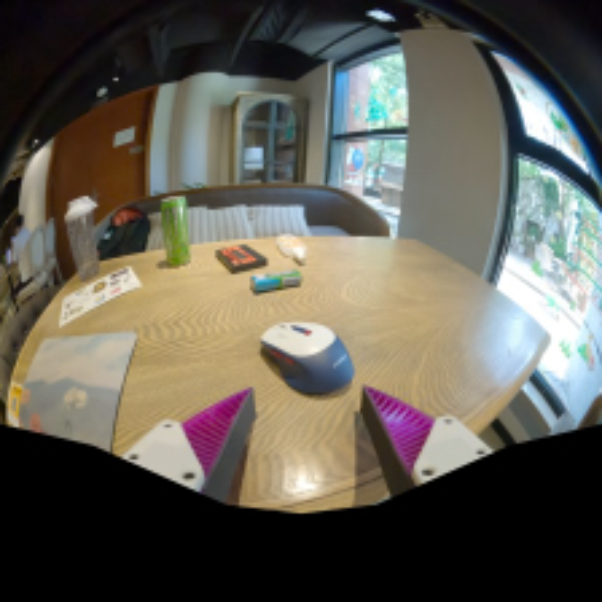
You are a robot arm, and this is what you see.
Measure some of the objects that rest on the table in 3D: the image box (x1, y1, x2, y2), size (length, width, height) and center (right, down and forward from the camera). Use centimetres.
white and blue computer mouse: [261, 322, 355, 392]; [9.7, 5.9, 3.7]; [0.5, 5.7, 23.7] cm

